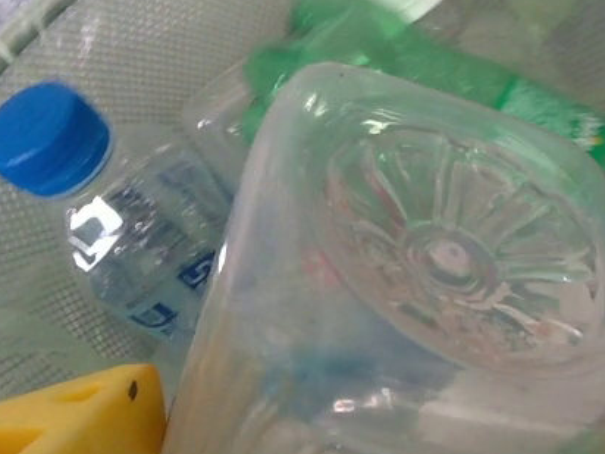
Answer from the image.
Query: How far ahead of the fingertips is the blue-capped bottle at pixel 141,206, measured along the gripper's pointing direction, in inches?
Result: Around 3.6 in.
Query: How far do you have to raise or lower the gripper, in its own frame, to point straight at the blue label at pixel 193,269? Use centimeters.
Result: 3.7 cm down.
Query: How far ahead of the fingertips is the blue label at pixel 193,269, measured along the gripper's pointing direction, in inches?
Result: Around 3.4 in.
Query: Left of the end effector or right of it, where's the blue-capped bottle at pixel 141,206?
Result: Left.
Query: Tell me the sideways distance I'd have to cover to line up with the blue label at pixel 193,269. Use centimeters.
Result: 5.9 cm to the left.
